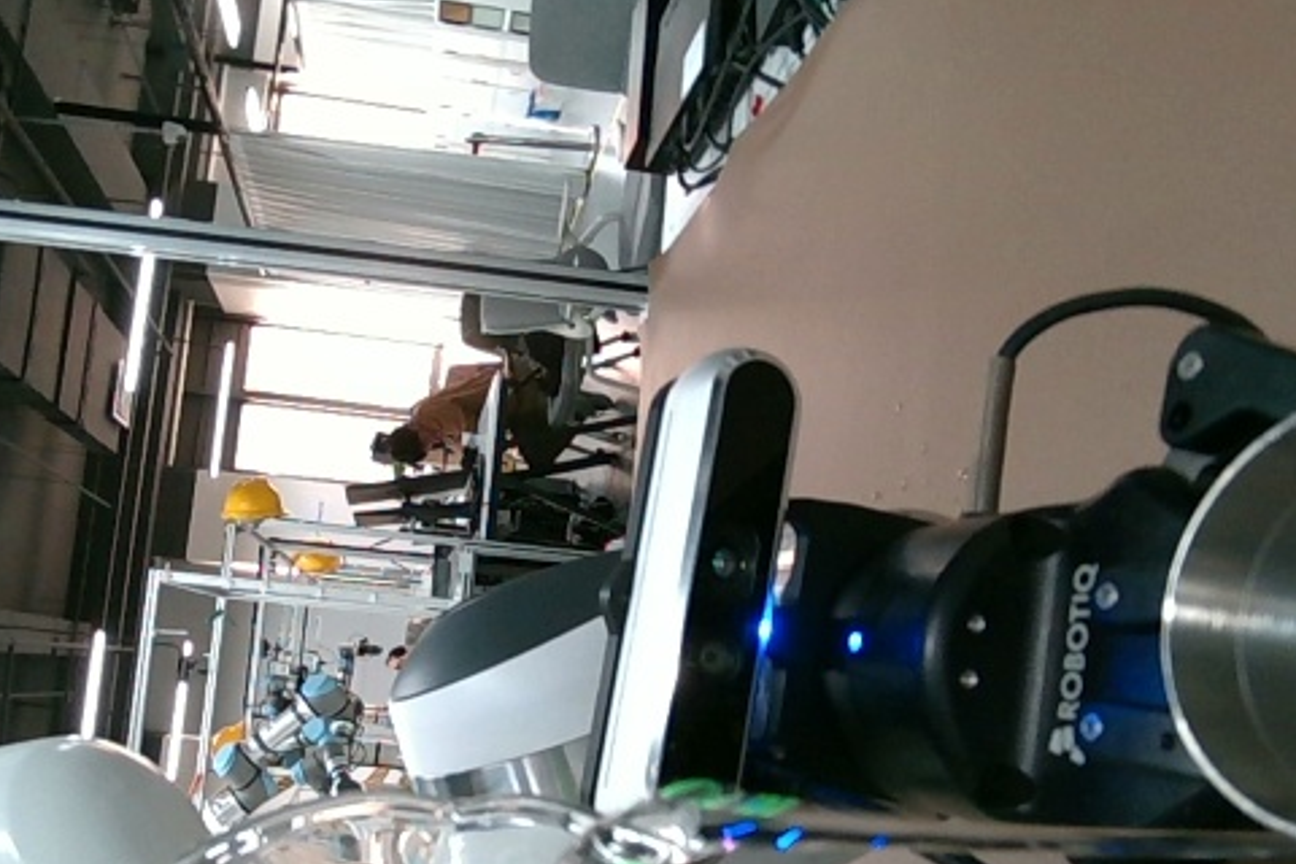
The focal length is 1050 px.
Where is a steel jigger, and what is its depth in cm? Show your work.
Pixel: (1275, 633)
Opposite edges: (1271, 430), (1271, 827)
Size in the image = 827 - 430 = 397 px
Physical size: about 5.4 cm
Depth = focal length * physical size / size in the image = 1050 * 5.4 / 397 = 14.3 cm
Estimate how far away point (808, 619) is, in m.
0.20
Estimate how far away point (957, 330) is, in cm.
58.0
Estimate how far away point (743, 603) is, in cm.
19.2
